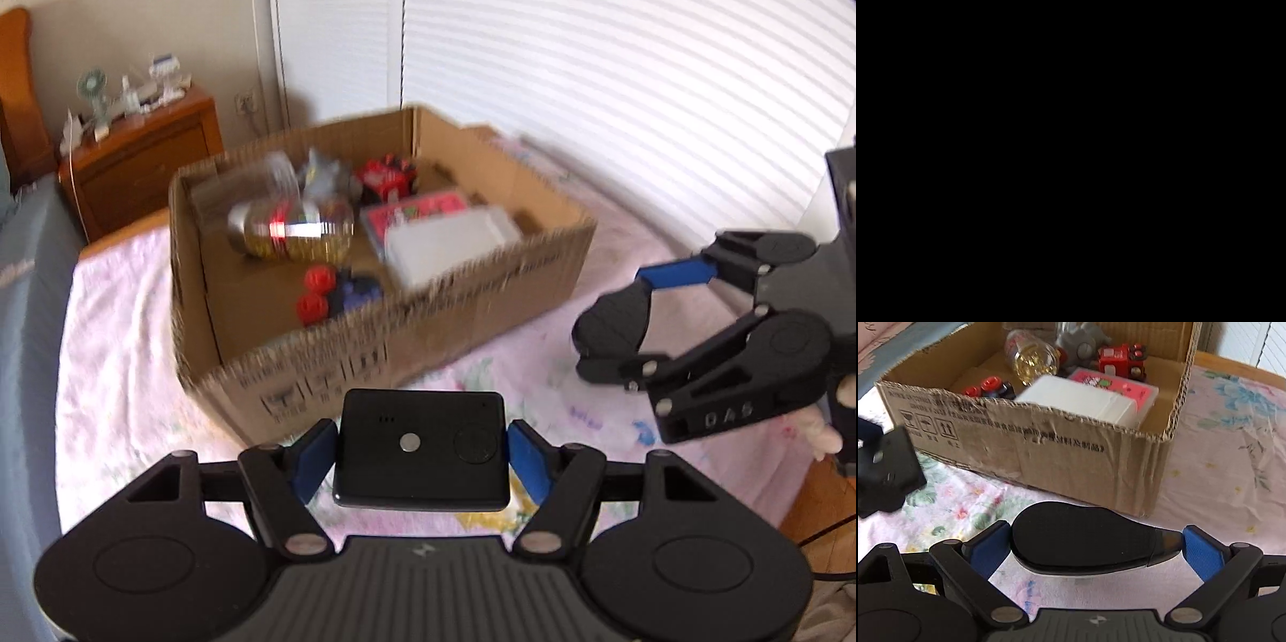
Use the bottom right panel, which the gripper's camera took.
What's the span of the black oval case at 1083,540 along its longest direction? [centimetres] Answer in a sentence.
My estimate is 8 centimeters.
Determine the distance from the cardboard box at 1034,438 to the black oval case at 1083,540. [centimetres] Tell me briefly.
roughly 8 centimeters
